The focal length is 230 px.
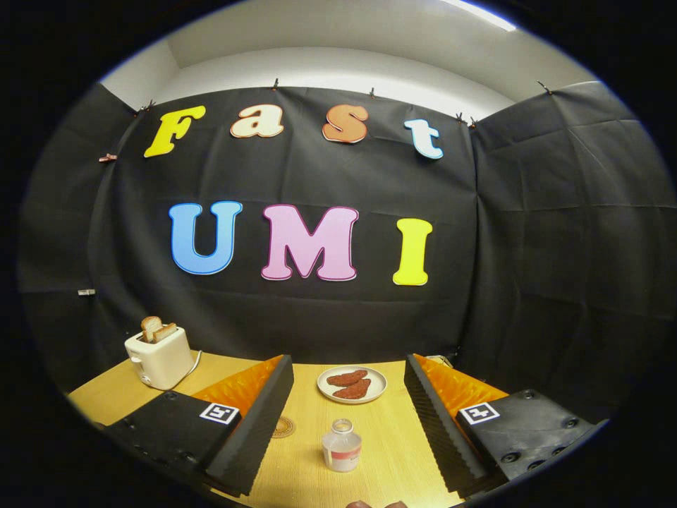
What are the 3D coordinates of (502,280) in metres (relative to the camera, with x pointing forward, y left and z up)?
(0.803, -0.697, -0.123)

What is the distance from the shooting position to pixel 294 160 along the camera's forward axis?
0.832 meters

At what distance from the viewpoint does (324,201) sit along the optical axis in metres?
0.844

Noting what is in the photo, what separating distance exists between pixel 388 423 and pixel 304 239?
0.709m

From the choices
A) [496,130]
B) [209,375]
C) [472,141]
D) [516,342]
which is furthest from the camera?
[472,141]

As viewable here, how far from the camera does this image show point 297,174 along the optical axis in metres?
0.832

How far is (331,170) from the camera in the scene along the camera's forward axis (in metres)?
0.852

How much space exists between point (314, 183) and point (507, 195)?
2.777 feet

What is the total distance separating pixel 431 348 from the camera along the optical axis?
885mm

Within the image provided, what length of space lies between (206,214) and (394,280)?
78.5cm

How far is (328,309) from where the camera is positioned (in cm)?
82.6

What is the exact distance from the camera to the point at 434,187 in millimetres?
920

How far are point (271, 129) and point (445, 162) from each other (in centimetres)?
81.1

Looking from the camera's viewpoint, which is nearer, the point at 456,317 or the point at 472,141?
the point at 456,317

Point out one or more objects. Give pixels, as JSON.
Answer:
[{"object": "table", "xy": [383, 451]}]

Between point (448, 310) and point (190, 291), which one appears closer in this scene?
point (190, 291)

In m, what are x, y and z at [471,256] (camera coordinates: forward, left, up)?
(0.930, -0.603, -0.007)

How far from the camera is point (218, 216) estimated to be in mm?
784
